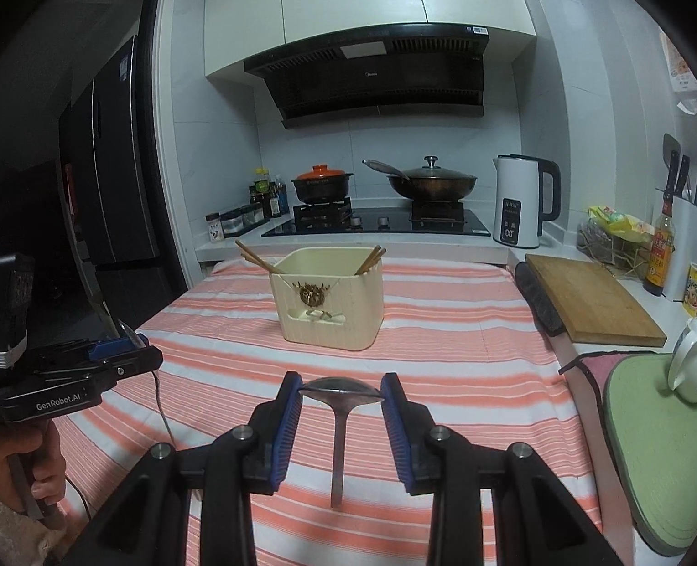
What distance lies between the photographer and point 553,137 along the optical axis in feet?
2.097

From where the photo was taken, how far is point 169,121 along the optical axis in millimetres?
707

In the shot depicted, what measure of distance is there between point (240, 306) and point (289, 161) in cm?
95.9

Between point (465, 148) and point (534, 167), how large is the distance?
1.942ft

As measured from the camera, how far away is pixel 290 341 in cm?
45.7

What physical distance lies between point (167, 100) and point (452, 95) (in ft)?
3.465

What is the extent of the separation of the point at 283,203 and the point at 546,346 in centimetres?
124.2

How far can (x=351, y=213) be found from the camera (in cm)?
112.1

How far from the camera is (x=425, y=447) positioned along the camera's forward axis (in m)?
0.073

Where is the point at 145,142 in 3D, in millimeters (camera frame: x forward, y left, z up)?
(699, 700, 514)

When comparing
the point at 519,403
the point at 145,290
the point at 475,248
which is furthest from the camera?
the point at 145,290

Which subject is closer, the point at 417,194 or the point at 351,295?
the point at 351,295

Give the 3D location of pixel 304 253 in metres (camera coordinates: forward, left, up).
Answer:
(0.510, 0.081, 0.054)

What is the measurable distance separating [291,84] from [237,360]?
3.579 ft

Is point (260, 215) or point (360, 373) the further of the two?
point (260, 215)

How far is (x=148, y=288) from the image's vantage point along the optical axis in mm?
1010

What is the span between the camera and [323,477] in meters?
0.229

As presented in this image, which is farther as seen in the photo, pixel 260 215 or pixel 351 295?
pixel 260 215

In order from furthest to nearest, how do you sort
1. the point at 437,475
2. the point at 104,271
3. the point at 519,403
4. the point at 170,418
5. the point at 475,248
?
the point at 104,271
the point at 475,248
the point at 170,418
the point at 519,403
the point at 437,475

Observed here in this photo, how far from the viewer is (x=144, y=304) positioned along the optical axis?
1075 millimetres

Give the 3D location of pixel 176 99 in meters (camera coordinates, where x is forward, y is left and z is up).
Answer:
(0.710, 0.609, 0.685)

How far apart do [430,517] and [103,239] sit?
1646mm

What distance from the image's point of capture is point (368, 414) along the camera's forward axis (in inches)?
11.99
